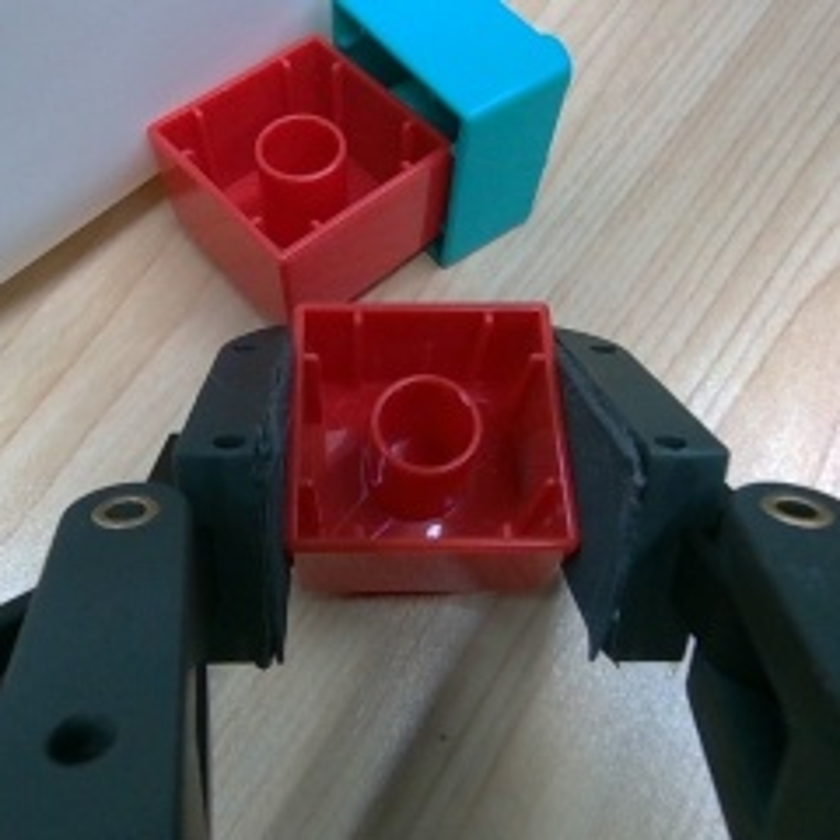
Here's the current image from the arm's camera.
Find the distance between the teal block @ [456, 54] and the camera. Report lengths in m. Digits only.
0.105
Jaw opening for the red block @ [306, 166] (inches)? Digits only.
1.5
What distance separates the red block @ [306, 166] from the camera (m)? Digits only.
0.117
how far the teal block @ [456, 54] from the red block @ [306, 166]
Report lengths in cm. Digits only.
2.7
